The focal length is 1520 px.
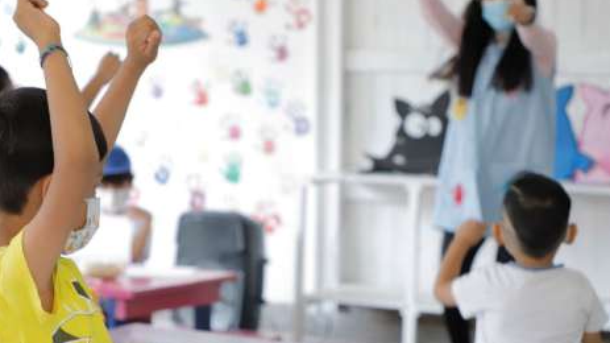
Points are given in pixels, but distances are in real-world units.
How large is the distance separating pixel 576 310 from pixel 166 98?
13.3ft

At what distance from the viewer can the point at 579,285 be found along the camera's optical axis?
124 inches

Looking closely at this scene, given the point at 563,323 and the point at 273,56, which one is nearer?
the point at 563,323

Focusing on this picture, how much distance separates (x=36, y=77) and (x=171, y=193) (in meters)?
0.95

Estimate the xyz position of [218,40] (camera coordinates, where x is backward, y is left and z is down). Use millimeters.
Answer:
(-6805, 389, -587)

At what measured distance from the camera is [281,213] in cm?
667

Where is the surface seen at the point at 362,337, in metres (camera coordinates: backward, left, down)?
(-6.56, -0.25, 0.71)

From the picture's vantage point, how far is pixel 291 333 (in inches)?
259

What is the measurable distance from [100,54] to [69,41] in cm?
22

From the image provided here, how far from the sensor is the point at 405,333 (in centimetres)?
600

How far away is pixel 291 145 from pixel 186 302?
1.94 m

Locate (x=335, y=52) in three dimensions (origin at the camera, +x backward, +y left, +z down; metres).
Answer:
(-6.51, -0.13, -0.51)

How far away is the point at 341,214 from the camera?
6.57 m

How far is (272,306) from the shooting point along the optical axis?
22.1ft

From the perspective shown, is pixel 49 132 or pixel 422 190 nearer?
pixel 49 132

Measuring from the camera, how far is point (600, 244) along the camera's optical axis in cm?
607

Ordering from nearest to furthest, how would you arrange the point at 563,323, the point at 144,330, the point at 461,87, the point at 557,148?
the point at 563,323
the point at 144,330
the point at 461,87
the point at 557,148

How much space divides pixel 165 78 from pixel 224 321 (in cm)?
146

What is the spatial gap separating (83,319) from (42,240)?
18 cm

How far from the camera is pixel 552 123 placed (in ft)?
16.3

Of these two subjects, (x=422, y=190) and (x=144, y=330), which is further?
(x=422, y=190)

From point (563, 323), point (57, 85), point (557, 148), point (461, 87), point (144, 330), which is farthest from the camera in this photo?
point (557, 148)

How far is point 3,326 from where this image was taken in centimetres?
207
